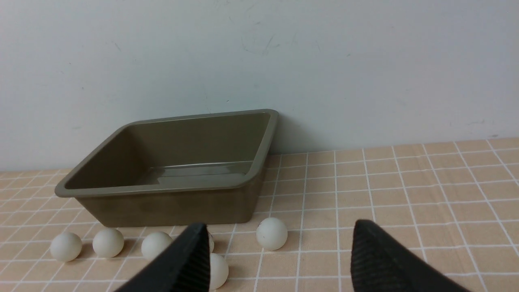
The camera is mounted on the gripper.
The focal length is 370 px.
In the real world, how wide is the plain ball at (67, 244)?
4.0 centimetres
Which object, the plain ball at (67, 244) or the smooth plastic box, has more distance to the camera?
the smooth plastic box
